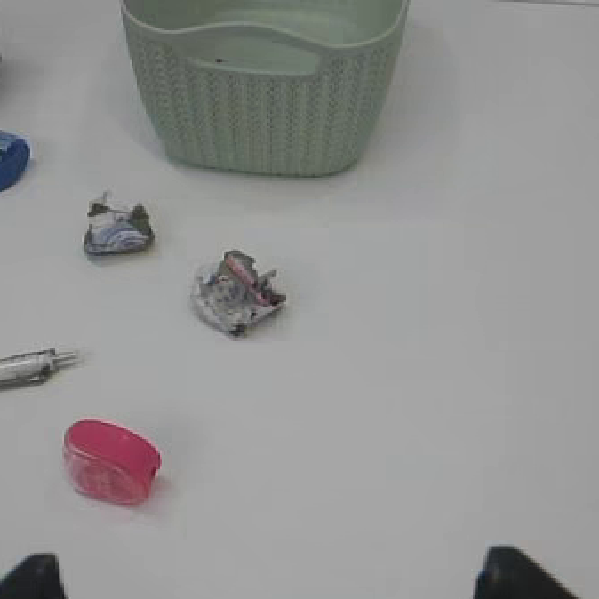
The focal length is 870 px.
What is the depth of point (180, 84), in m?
0.487
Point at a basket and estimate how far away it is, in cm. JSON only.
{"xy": [267, 84], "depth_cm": 47.8}
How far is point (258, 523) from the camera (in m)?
0.376
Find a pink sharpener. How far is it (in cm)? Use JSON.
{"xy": [114, 459], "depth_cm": 35.5}
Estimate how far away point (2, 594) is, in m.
0.102
